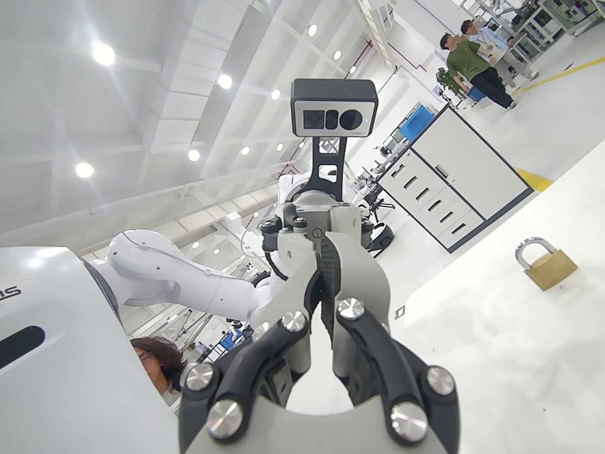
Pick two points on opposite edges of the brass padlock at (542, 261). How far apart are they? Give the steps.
Physical size: about 4.1 cm
Edge pixels: (528, 276), (555, 249)
Apparent size = sqrt((555 - 528)^2 + (276 - 249)^2) = 38 px
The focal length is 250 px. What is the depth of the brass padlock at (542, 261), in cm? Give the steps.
Depth = focal length * physical size / apparent size = 250 * 4.1 / 38 = 27.0 cm
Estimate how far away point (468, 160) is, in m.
1.814
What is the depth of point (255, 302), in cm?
47.9
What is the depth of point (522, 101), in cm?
349.8
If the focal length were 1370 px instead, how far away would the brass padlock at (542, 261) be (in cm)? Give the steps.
Depth = focal length * physical size / apparent size = 1370 * 4.1 / 38 = 147.8 cm
